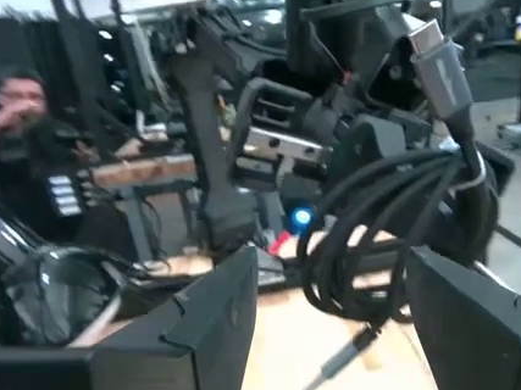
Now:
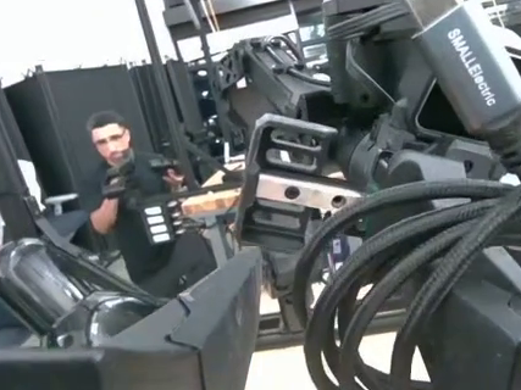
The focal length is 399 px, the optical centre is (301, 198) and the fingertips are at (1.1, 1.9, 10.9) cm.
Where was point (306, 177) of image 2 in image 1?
[283, 131]
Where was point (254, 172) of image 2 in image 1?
[246, 125]
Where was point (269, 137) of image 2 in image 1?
[257, 97]
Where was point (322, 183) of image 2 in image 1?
[295, 137]
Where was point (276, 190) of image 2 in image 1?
[262, 141]
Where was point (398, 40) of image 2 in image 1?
[346, 20]
